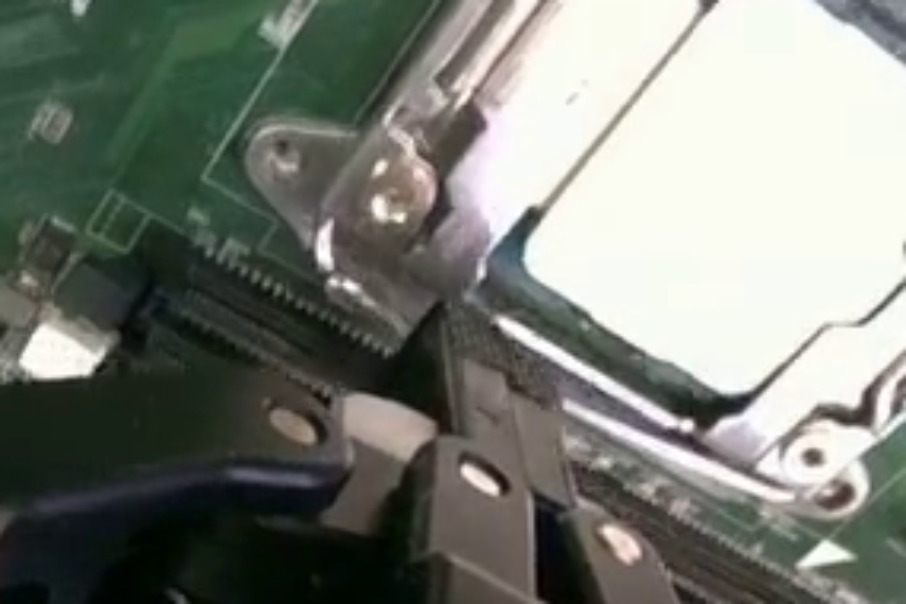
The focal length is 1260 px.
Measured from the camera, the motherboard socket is 14.9 cm away.
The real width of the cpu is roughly 4.5 cm.
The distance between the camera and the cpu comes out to 15.2 cm.
